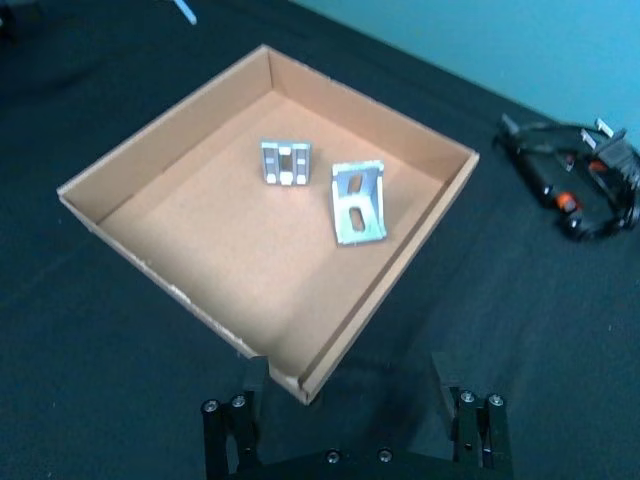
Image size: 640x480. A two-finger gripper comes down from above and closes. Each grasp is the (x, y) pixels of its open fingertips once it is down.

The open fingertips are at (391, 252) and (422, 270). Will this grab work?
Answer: Yes

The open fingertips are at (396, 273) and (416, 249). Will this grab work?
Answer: No

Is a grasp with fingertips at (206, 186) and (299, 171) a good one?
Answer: No

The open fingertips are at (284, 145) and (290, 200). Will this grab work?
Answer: Yes

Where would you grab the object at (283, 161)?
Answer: [[240, 178], [331, 164]]

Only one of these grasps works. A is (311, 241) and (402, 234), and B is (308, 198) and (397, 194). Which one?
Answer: B

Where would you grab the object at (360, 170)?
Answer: [[317, 216], [395, 206]]

